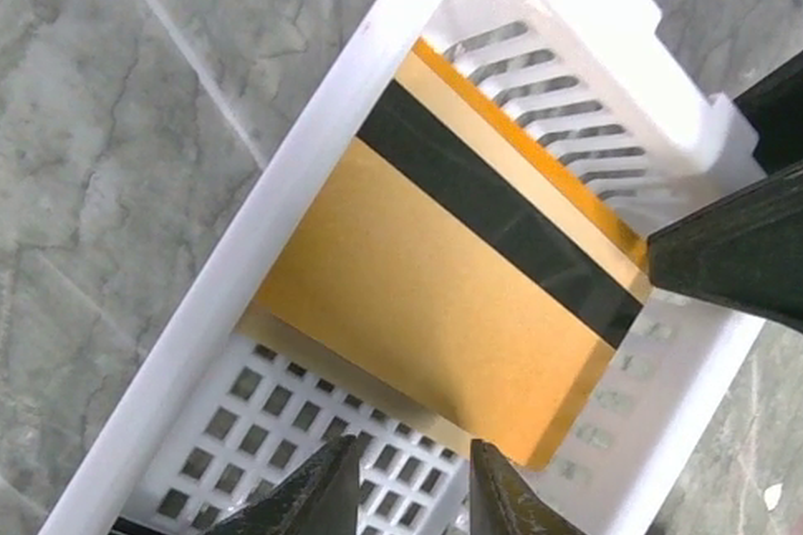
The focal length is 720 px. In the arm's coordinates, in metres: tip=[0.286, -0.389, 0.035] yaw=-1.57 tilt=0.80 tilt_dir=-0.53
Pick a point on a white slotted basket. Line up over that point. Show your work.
White slotted basket: pixel (225, 414)
Where the gripper would land: (382, 433)
Error right in the picture ≈ -0.035 m
Error up in the picture ≈ 0.009 m
Picture right, in the arm's axes = (cos(yaw), sin(yaw)) = (cos(-1.57), sin(-1.57)) = (0.001, -1.000)
Picture up, in the arm's axes = (-sin(yaw), cos(yaw)) = (1.000, 0.001)
Move = error right * picture right + error up * picture up = -0.035 * (0.001, -1.000) + 0.009 * (1.000, 0.001) = (0.009, 0.035) m
New position = tip + move = (0.286, -0.389) + (0.009, 0.035) = (0.295, -0.354) m
Distance to move = sqrt(0.009^2 + 0.035^2) = 0.036 m
Already lined up (within 0.02 m)? 0.036 >= 0.02, so no
